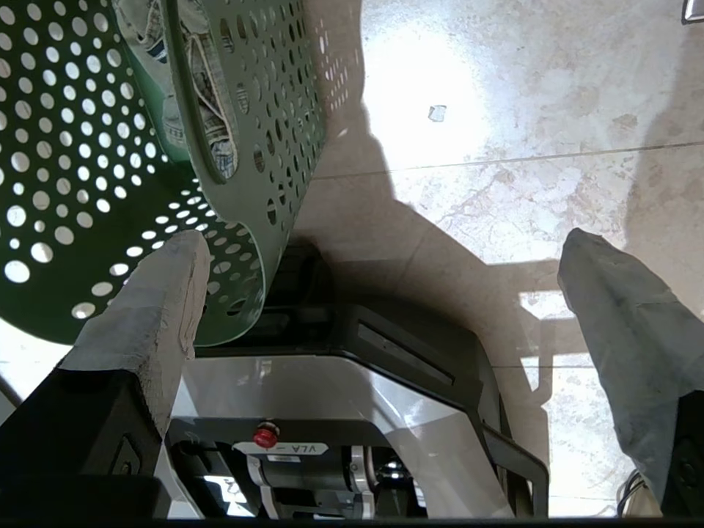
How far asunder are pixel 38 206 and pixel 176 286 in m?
0.45

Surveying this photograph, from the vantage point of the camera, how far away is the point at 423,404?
45.9 centimetres

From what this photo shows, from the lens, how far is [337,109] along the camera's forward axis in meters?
0.57

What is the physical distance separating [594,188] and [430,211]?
196 millimetres

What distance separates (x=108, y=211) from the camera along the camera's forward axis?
52.4 cm

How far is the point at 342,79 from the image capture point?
21.69 inches

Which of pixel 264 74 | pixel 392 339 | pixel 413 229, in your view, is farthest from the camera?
pixel 413 229

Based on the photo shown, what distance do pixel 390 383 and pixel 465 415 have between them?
0.302 ft

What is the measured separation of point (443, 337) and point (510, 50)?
354mm

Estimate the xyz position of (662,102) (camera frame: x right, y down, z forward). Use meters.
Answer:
(0.330, -0.172, 0.502)

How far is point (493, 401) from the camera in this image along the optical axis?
0.61 metres

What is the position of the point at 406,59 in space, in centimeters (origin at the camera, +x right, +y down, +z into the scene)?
(6.0, -22.7, 52.6)

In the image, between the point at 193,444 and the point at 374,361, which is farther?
the point at 193,444

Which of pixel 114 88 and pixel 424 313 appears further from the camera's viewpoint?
pixel 424 313

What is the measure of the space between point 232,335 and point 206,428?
242 millimetres

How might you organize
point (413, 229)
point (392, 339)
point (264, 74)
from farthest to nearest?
point (413, 229) → point (392, 339) → point (264, 74)

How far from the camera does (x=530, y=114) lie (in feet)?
1.75

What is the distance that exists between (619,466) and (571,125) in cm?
60.8

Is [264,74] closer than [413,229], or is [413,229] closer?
[264,74]

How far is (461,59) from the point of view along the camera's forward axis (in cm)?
51.5

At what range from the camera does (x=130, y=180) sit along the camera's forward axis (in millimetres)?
559

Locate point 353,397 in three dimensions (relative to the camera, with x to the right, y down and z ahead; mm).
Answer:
(0, 131, 464)

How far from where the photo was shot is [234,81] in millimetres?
289
